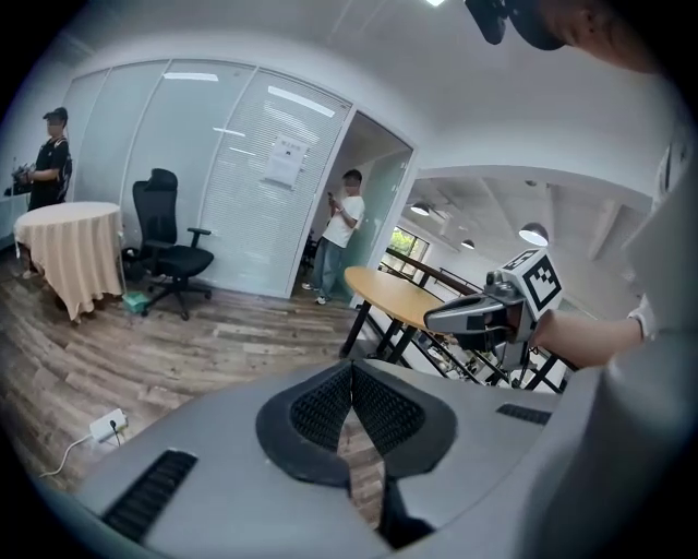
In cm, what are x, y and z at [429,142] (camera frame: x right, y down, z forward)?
(106.8, -184.0, 170.7)

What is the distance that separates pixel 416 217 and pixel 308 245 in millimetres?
3892

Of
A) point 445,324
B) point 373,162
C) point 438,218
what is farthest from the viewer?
point 438,218

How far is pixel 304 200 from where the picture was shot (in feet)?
5.178

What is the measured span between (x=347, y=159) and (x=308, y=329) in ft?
6.828

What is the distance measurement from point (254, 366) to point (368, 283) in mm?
980

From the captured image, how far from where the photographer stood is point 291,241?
1.704 metres

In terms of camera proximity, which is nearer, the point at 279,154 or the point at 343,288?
the point at 279,154

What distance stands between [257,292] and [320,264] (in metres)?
0.843

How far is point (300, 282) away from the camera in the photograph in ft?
8.210

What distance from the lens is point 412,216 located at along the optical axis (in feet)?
16.555

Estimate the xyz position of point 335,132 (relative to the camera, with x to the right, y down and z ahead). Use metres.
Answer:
(-0.146, -1.518, 1.369)

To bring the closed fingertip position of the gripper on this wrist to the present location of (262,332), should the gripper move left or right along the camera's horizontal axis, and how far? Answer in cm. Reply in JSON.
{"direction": "left", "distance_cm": 75.9}

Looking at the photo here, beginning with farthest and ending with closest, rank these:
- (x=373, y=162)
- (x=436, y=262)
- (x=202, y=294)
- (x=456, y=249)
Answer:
(x=436, y=262), (x=456, y=249), (x=373, y=162), (x=202, y=294)

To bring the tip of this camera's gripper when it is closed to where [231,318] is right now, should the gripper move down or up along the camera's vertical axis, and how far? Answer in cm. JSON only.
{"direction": "down", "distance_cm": 29.4}

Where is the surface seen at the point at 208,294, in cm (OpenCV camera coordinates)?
(-136.9, 14.5, 131.8)

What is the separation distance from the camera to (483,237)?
539.3 centimetres

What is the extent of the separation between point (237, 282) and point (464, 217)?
6.753m

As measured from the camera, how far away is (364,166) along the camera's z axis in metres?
2.140

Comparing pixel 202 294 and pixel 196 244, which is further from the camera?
pixel 202 294

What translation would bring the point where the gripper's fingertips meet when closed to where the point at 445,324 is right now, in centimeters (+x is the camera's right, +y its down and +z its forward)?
(11.8, 0.6, 8.5)

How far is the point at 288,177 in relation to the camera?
141.6cm

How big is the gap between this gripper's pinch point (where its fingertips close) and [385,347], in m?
1.671

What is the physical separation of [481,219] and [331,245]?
5.631m

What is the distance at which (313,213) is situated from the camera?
1.665 m

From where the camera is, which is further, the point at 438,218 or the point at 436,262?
the point at 436,262

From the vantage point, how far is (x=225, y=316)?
4.118 feet
